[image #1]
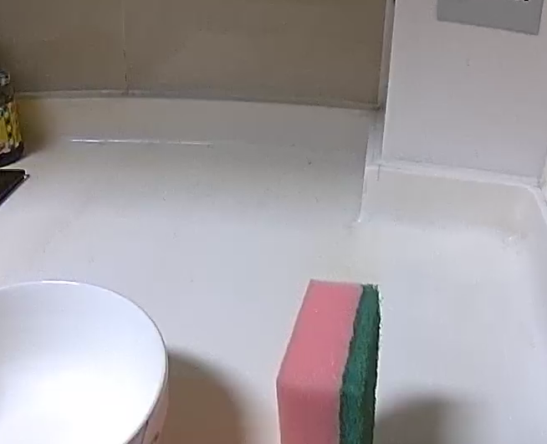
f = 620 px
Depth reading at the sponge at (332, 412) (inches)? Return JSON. {"estimate_in": 8.1}
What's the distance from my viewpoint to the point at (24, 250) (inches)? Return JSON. {"estimate_in": 20.2}
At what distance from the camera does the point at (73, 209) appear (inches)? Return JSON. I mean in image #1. {"estimate_in": 22.5}
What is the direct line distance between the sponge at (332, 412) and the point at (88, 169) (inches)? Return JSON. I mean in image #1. {"estimate_in": 19.8}
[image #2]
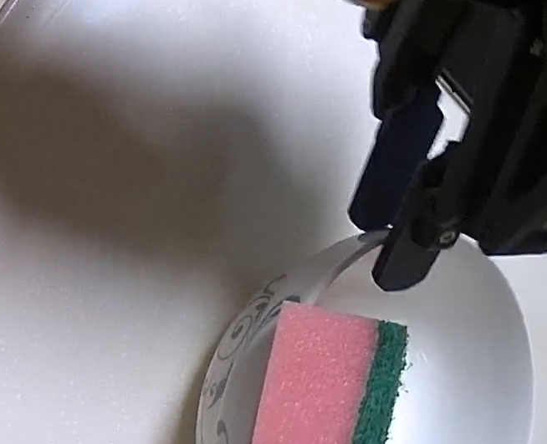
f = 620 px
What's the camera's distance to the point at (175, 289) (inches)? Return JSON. {"estimate_in": 9.9}
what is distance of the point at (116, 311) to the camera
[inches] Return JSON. {"estimate_in": 9.3}
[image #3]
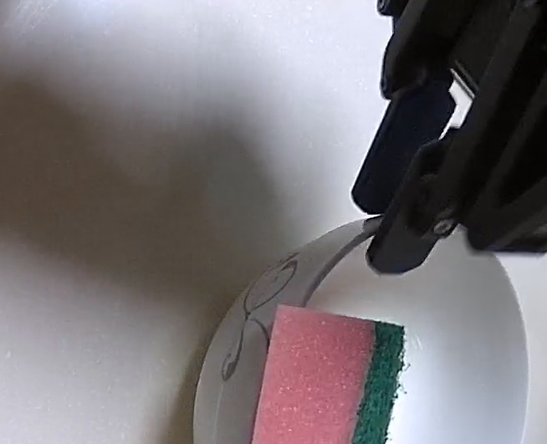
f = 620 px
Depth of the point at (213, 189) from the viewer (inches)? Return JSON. {"estimate_in": 10.3}
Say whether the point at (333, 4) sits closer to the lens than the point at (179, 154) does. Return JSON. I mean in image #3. {"estimate": false}
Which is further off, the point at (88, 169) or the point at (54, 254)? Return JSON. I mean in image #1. {"estimate": "point at (88, 169)"}
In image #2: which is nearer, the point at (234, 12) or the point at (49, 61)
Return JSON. {"estimate": "point at (49, 61)"}
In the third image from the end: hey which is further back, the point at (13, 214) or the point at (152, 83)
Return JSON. {"estimate": "point at (152, 83)"}
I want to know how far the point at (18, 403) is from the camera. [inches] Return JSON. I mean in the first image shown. {"estimate_in": 12.8}
